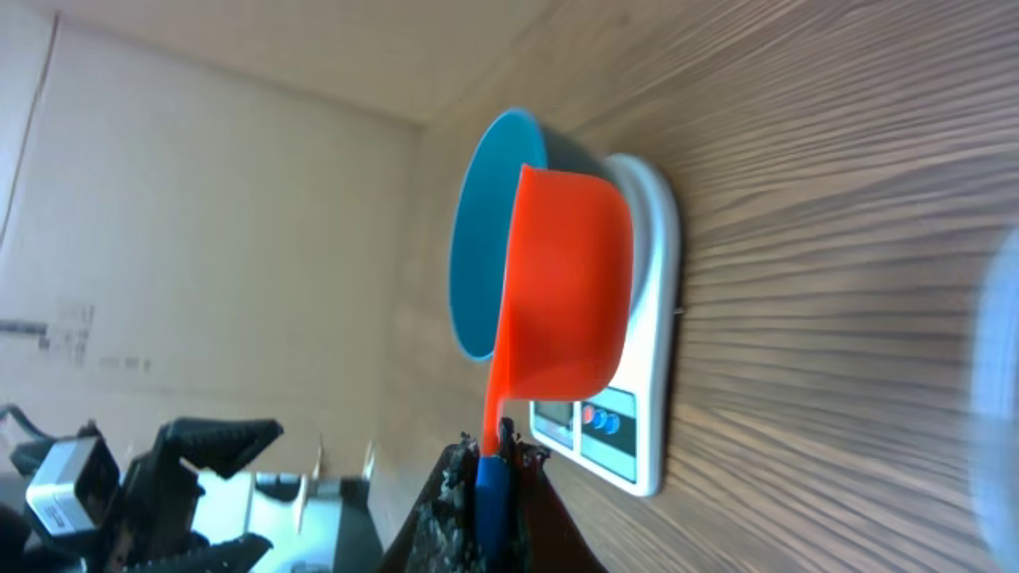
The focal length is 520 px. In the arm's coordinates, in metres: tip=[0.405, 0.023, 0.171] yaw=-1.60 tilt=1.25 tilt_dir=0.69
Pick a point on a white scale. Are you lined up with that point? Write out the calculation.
White scale: at (602, 430)
Going straight down, the gripper lands at: (994, 480)
Offset right in the picture ≈ -0.198 m
Offset up in the picture ≈ 0.031 m
Picture right, in the arm's axes = (cos(yaw), sin(yaw)) = (cos(-1.60), sin(-1.60)) = (-0.029, -1.000)
Picture up, in the arm's axes = (-sin(yaw), cos(yaw)) = (1.000, -0.029)
Move = offset right · picture right + offset up · picture up = -0.198 · (-0.029, -1.000) + 0.031 · (1.000, -0.029) = (0.037, 0.197) m
New position = tip + move = (0.405, 0.023) + (0.037, 0.197) = (0.442, 0.220) m
Distance to move = √(0.037² + 0.197²) = 0.200 m
Lined up (within 0.02 m)? 0.200 ≥ 0.02, so no
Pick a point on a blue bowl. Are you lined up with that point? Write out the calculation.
Blue bowl: at (518, 144)
Going straight down, the gripper lands at: (994, 480)
Offset right in the picture ≈ -0.185 m
Offset up in the picture ≈ 0.228 m
Picture right, in the arm's axes = (cos(yaw), sin(yaw)) = (cos(-1.60), sin(-1.60)) = (-0.029, -1.000)
Picture up, in the arm's axes = (-sin(yaw), cos(yaw)) = (1.000, -0.029)
Move = offset right · picture right + offset up · picture up = -0.185 · (-0.029, -1.000) + 0.228 · (1.000, -0.029) = (0.233, 0.178) m
New position = tip + move = (0.405, 0.023) + (0.233, 0.178) = (0.638, 0.201) m
Distance to move = √(0.233² + 0.178²) = 0.293 m
Lined up (within 0.02 m)? 0.293 ≥ 0.02, so no
